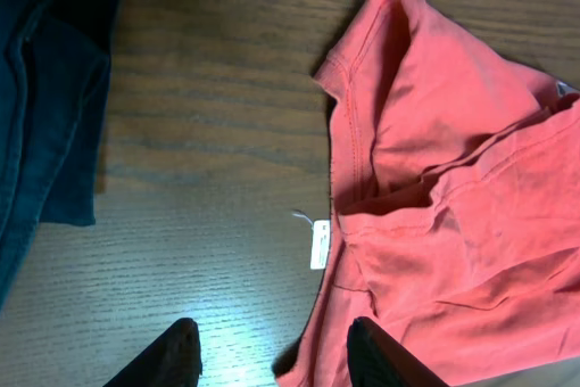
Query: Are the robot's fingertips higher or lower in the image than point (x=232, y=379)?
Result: higher
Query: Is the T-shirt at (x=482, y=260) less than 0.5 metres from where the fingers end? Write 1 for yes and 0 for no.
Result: 1
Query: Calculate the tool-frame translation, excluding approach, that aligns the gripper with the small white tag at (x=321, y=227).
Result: 0.030 metres right / 0.044 metres down
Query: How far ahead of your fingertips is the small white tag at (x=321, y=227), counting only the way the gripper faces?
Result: 0.136 metres
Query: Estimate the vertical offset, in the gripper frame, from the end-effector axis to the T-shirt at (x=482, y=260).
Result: 0.083 metres down
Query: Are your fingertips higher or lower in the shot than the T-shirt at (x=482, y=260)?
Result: lower
